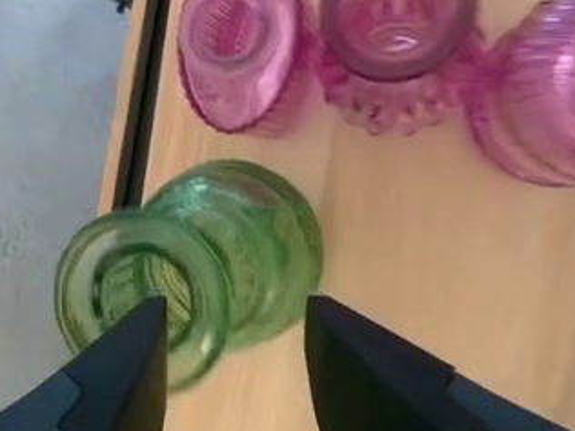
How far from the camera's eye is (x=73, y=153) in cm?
120.7

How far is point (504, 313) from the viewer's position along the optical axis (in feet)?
0.892

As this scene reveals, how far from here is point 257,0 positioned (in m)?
0.197

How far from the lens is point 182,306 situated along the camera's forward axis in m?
0.151

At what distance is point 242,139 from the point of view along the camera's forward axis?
0.284m

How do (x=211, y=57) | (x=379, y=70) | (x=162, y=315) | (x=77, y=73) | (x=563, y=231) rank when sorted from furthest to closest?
1. (x=77, y=73)
2. (x=563, y=231)
3. (x=211, y=57)
4. (x=379, y=70)
5. (x=162, y=315)

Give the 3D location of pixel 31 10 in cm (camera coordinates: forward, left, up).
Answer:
(119.7, 55.0, 44.7)

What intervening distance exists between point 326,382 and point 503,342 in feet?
0.654

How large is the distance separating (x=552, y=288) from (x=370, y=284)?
73 millimetres

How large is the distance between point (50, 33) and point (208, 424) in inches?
44.19

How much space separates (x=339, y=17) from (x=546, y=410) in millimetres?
201

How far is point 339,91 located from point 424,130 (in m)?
0.072

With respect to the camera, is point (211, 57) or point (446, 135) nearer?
point (211, 57)

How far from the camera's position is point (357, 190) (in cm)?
27.7

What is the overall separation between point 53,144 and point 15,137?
10.1 cm

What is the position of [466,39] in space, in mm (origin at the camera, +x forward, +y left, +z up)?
(155, -43, 43)

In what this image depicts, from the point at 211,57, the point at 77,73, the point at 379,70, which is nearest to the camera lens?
the point at 379,70

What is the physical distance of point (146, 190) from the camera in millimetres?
295

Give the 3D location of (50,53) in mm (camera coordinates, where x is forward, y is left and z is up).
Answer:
(1198, 508, 349)

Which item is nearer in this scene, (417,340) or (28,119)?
(417,340)

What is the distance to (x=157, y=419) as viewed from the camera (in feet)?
0.282

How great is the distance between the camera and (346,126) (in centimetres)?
27.5

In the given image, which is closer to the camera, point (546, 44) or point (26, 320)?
point (546, 44)
